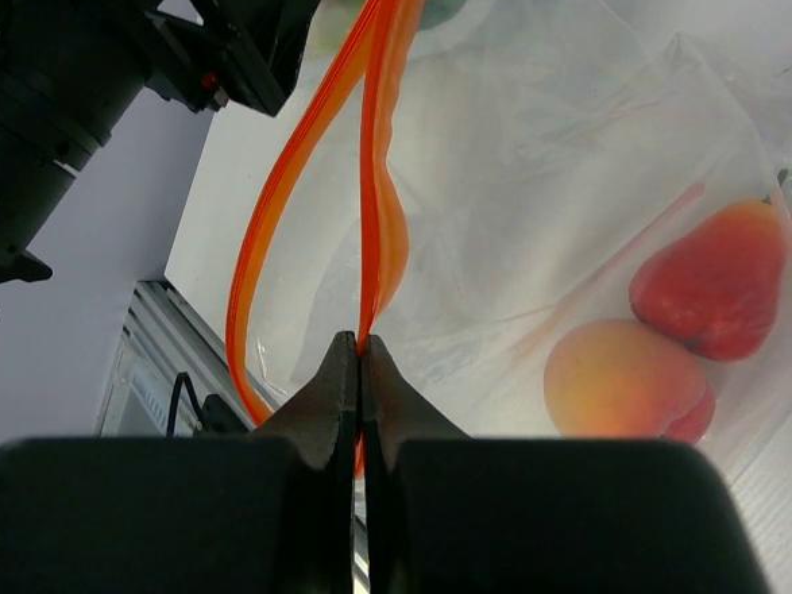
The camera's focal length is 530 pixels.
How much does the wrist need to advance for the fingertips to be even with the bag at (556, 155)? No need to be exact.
Around 20 cm.
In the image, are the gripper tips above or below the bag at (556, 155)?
Below.
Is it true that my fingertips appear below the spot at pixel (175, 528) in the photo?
No.
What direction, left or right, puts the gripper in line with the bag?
Right.
